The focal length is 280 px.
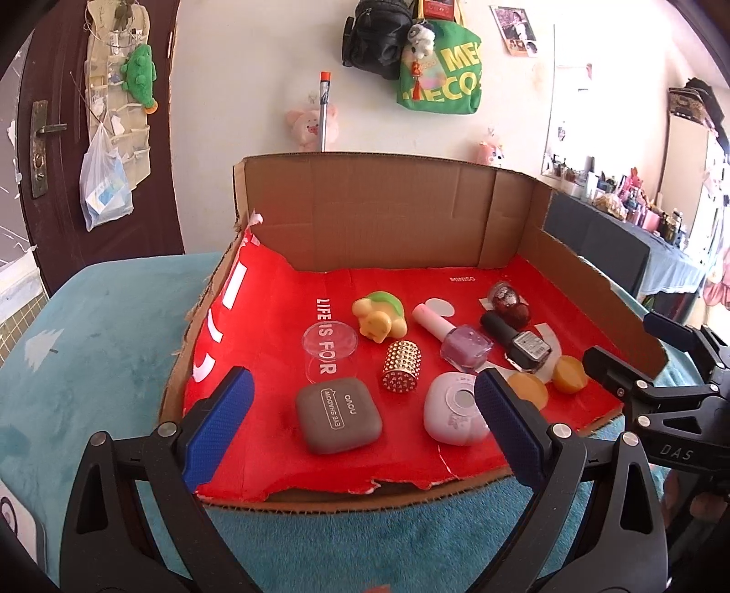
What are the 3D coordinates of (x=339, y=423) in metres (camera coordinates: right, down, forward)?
(-0.013, 0.077, 0.150)

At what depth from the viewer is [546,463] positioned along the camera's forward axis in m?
0.054

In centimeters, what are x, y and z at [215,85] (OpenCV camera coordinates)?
(-60.5, -84.3, 80.8)

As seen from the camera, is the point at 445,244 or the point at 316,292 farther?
the point at 445,244

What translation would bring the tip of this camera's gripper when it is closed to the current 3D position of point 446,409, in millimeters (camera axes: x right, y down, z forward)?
(51, 37, 23)

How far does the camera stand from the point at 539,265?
309 mm

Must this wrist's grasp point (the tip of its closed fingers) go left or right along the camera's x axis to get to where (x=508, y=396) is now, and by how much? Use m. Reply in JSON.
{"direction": "right", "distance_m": 0.050}

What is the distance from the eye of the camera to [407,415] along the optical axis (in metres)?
0.175

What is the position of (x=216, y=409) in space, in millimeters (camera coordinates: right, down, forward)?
(-47, 38, 76)

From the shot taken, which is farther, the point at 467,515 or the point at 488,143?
the point at 488,143

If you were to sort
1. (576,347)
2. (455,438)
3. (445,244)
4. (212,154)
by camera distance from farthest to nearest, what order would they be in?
(212,154) > (445,244) > (576,347) > (455,438)

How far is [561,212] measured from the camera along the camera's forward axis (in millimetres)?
1083

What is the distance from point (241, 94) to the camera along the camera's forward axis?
853 millimetres

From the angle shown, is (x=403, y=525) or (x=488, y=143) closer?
(x=403, y=525)

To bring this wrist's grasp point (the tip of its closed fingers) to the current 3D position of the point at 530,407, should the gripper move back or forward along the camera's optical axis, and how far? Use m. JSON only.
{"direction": "back", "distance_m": 0.055}

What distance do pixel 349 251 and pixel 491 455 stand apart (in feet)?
0.822

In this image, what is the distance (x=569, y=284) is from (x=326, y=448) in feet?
0.982

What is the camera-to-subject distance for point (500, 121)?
968mm

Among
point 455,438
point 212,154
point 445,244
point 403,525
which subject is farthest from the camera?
point 212,154

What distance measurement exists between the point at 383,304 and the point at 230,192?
44.93 inches

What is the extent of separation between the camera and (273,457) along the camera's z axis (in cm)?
13.9

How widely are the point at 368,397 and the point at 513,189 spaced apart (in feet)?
0.971

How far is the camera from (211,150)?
3.183 ft

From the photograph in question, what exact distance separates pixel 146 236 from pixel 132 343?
955mm

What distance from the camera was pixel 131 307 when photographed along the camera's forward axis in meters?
0.247

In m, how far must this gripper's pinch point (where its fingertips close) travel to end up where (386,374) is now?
0.058

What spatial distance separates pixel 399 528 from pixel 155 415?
0.594ft
